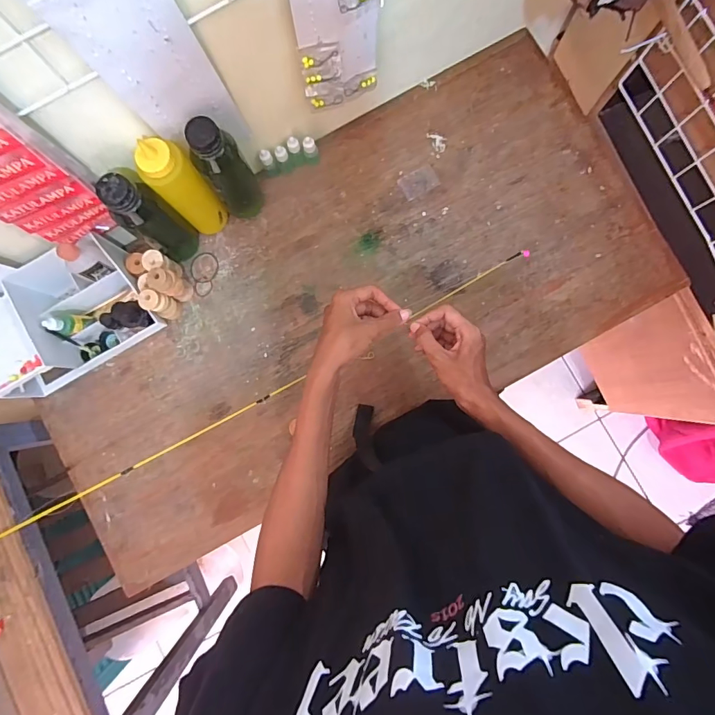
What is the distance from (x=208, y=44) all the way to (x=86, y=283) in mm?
382

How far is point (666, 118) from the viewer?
63.1 cm

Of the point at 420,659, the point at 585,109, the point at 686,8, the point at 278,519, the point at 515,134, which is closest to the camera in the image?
the point at 420,659

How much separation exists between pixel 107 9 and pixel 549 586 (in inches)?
21.77

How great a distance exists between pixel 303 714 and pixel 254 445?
1.427 ft

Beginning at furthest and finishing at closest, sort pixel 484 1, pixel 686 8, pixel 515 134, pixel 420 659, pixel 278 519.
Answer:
pixel 515 134
pixel 484 1
pixel 686 8
pixel 278 519
pixel 420 659

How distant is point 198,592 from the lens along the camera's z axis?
1000 millimetres

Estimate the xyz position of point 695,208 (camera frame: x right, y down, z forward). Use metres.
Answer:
(0.517, -0.228, 0.652)

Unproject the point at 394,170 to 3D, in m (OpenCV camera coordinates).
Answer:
(0.060, -0.301, 0.686)

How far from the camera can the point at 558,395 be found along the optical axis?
1.383 metres

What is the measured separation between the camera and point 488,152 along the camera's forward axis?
2.255ft

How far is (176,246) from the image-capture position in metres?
0.637

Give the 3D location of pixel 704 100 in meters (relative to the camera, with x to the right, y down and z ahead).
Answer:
(0.458, -0.339, 0.563)

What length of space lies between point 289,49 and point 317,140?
18.8 centimetres

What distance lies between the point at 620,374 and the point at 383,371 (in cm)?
70.5

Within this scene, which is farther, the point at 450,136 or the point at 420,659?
the point at 450,136

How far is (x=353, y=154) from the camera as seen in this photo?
0.698 metres

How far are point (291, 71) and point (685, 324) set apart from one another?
779 mm

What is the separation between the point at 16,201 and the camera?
1.561 ft

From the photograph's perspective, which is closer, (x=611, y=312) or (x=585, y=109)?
(x=611, y=312)

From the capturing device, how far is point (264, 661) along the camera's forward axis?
12.43 inches

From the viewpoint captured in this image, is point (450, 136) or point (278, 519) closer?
point (278, 519)

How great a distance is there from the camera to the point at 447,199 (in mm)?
679
